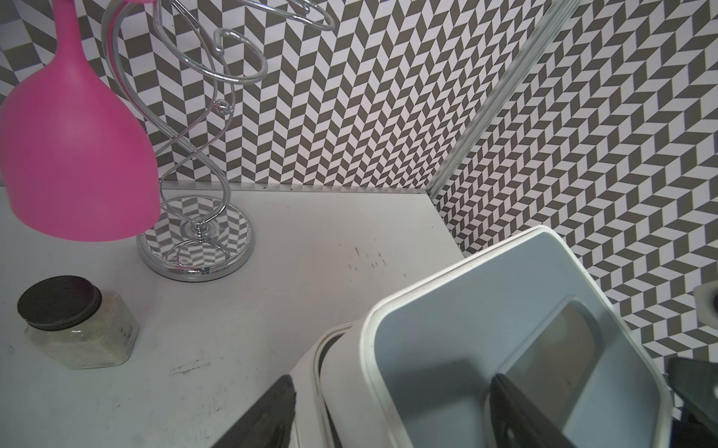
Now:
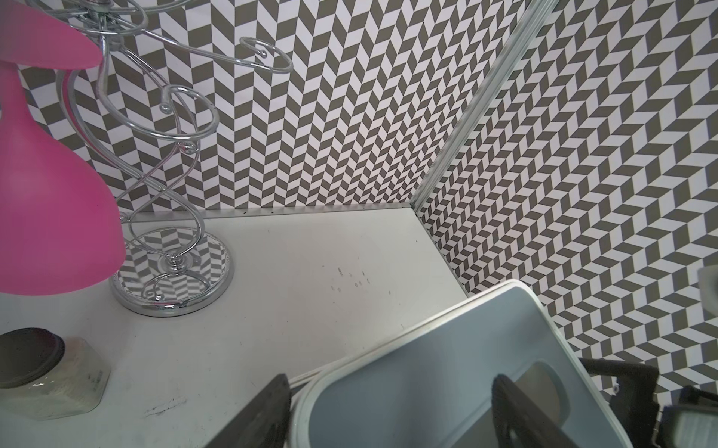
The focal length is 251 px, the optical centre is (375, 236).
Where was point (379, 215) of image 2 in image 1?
[395, 199]
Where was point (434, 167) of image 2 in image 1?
[453, 154]
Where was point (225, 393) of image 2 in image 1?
[247, 358]
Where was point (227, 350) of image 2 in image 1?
[249, 318]
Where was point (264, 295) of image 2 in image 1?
[284, 268]
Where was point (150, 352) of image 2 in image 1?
[176, 314]
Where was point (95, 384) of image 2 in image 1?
[126, 339]
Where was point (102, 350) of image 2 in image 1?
[130, 308]
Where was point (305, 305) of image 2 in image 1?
[323, 281]
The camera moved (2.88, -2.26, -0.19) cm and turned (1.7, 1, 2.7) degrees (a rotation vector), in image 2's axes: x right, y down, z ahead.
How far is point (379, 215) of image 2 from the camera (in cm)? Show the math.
Match in image 1: (395, 199)
Lens distortion: small
Without the rotation = (395, 199) rotated by (-1.7, -1, -2.7) degrees = (389, 206)
Shift in x = 389 − 379 = 10 px
Pixels from centre = 389 − 375 = 14 px
Depth = (focal length × move right − pixels from centre × move ahead) / shift = (251 × 2.88 − 14 × (-0.19)) / 10 = (722.88 − (-2.66)) / 10 = 725.54 / 10 = 72.6 cm
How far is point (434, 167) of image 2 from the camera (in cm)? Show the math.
Match in image 1: (453, 154)
Lens distortion: small
Without the rotation = (453, 154) rotated by (-1.7, -1, -2.7) degrees = (444, 159)
Shift in x = 444 − 434 = 10 px
Pixels from centre = 444 − 375 = 69 px
Depth = (focal length × move right − pixels from centre × move ahead) / shift = (251 × 2.88 − 69 × (-0.19)) / 10 = (722.88 − (-13.11)) / 10 = 735.99 / 10 = 73.6 cm
